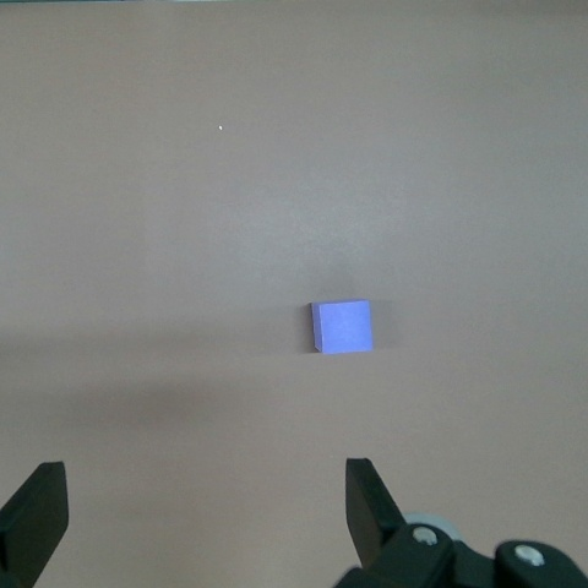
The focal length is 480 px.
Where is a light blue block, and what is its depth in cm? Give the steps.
Location: (342, 321)
Opposite edges: (314, 328), (370, 324)
Span in the image = √((370 - 314)² + (328 - 324)²) = 56 px
True span ≈ 6.7 cm
Depth = focal length · true span / span in the image = 480 · 6.7 / 56 = 57.4 cm
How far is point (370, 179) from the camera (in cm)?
61.2
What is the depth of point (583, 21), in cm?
60.3
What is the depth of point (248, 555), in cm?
63.4
